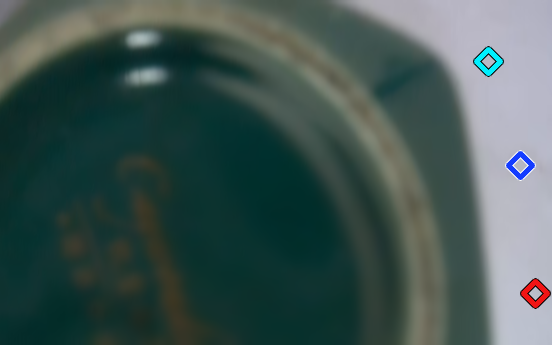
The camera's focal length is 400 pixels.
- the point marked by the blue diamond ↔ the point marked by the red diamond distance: 4.1 centimeters
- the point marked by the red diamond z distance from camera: 14.8 centimeters
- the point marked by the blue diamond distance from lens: 15.2 centimeters
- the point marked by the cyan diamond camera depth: 15.5 centimeters
